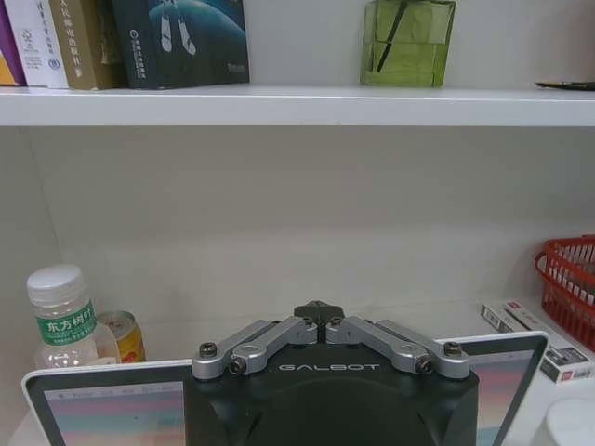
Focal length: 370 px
Estimate depth: pixel x=344, y=201. Answer in a sentence. Answer: In camera coordinates, pixel x=344, y=201 has a depth of 525 millimeters.
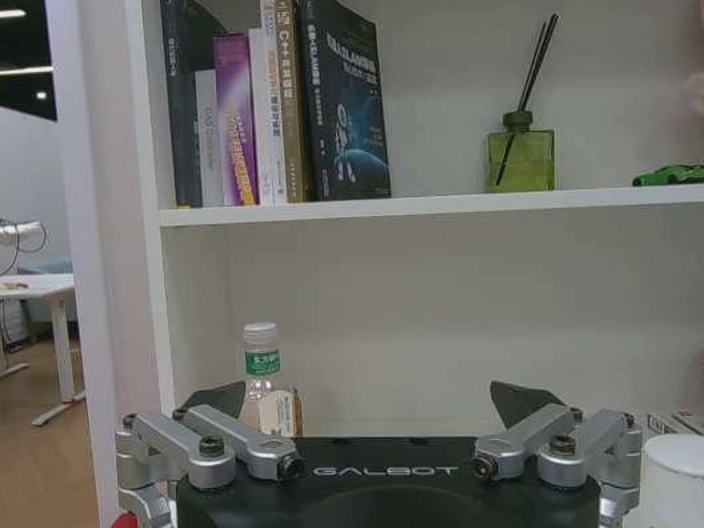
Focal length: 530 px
Estimate depth: pixel x=674, y=368. Answer in a sentence. Answer: In camera coordinates, pixel x=674, y=368 has a depth of 803 millimeters.
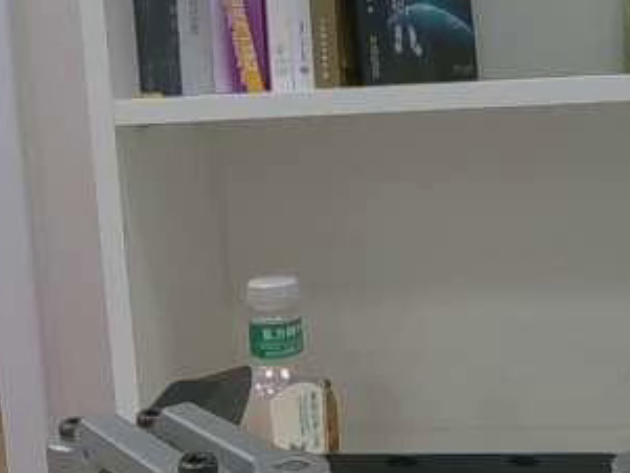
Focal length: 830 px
Estimate depth: pixel x=103, y=7. Answer in a sentence. Answer: In camera coordinates, pixel x=103, y=7 has a depth of 593 millimeters.
